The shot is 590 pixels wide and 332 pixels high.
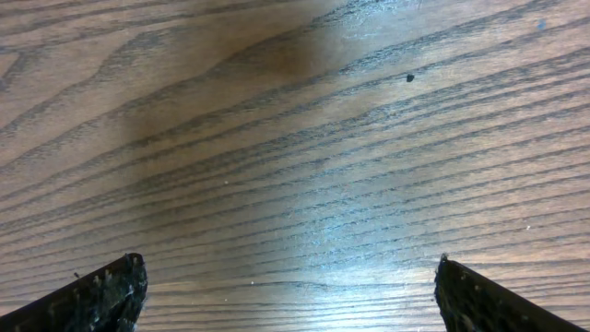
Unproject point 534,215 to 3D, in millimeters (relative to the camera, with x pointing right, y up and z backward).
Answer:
(109, -22, -136)

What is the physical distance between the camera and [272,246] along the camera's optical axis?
5.77 inches

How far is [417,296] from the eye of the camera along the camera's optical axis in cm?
15.6

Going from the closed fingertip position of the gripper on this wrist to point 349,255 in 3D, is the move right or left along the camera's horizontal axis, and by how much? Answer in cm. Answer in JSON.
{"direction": "right", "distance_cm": 2.8}

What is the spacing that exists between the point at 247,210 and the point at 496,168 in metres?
0.111

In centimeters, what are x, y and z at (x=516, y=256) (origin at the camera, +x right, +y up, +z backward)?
(10.8, -4.4, -14.5)

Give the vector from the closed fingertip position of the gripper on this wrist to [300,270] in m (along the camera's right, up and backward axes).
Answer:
(0.003, -0.019, -0.057)

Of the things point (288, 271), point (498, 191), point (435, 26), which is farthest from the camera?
point (288, 271)

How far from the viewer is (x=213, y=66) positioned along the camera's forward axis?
0.115 metres

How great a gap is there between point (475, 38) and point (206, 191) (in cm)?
12.4

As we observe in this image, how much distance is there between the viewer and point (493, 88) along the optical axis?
4.52 inches

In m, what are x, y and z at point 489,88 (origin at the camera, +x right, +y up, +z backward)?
(0.075, 0.030, -0.115)

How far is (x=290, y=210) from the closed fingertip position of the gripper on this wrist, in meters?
0.045

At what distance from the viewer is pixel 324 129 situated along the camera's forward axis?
0.123m

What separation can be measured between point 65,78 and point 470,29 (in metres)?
0.156

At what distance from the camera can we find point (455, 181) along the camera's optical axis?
130 millimetres

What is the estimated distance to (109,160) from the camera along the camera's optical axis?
0.131 metres

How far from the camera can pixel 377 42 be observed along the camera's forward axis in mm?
110

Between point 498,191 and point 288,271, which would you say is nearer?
point 498,191

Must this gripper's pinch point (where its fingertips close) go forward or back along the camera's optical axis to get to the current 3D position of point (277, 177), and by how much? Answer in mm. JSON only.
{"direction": "forward", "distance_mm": 37}

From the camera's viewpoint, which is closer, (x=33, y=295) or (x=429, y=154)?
(x=429, y=154)

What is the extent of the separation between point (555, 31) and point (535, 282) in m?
0.119

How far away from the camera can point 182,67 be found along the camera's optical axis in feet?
0.379

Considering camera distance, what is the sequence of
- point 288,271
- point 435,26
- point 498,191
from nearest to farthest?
point 435,26, point 498,191, point 288,271

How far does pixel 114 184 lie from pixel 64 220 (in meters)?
0.036

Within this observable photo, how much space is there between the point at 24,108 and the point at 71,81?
0.084ft
